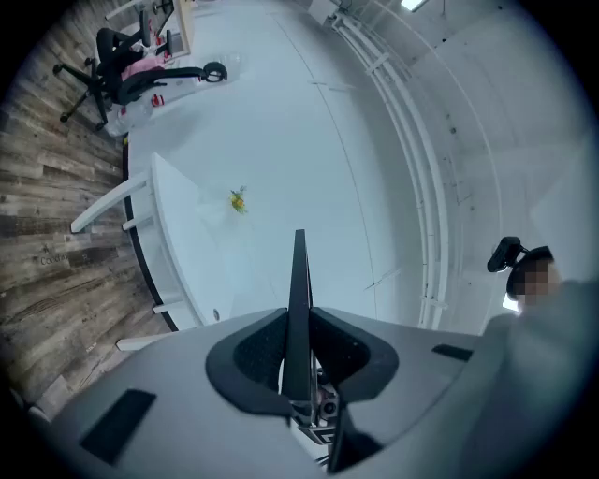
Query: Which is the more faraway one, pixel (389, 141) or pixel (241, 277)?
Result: Farther: pixel (389, 141)
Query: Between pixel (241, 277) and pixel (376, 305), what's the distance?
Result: Close to 165.4 centimetres.
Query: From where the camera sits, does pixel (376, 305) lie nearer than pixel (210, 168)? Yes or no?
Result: no
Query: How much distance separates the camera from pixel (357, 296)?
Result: It's about 147.6 centimetres away.
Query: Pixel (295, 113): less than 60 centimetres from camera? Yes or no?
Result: no
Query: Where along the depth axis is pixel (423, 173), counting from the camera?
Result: About 108.5 centimetres from the camera.
